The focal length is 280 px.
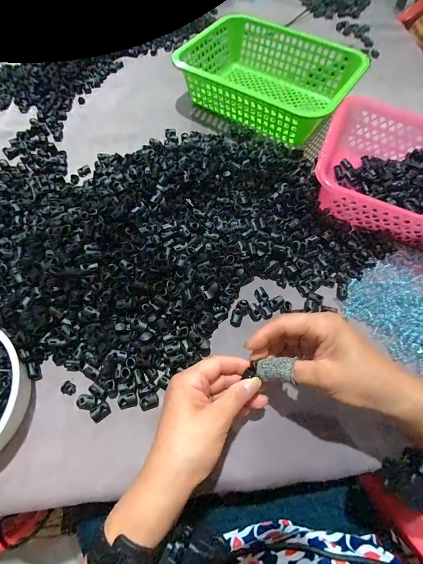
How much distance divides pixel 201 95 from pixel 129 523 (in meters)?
0.616

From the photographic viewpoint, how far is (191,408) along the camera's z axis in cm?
24.2

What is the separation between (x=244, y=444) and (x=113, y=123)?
1.841 ft

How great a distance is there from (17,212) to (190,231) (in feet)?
0.831

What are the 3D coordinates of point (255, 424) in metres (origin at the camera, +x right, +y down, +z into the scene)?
(0.049, 0.157, 0.315)

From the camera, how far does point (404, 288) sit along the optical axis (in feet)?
1.292

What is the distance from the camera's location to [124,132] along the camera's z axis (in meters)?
0.519

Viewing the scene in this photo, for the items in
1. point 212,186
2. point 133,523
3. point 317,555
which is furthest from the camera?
point 212,186

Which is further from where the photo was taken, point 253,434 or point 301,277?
point 301,277

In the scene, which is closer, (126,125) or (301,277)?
(301,277)

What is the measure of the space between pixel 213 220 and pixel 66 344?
256 mm

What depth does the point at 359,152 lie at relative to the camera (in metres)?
0.514

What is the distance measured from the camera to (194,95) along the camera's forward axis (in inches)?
21.39

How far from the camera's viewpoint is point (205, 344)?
1.114 ft

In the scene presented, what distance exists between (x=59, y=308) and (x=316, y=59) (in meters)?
0.635

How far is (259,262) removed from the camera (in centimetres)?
39.0

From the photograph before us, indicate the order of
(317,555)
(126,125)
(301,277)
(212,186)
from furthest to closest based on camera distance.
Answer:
(126,125), (212,186), (301,277), (317,555)

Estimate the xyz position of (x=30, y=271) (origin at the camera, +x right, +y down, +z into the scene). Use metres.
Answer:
(-0.215, -0.012, 0.338)

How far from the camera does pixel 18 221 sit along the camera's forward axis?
40.0 centimetres

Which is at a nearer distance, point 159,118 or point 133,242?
point 133,242

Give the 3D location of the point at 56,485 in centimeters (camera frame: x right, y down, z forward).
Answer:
(-15.5, 20.3, 28.5)

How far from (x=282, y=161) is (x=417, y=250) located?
0.244 metres

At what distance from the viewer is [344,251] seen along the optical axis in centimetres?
41.0
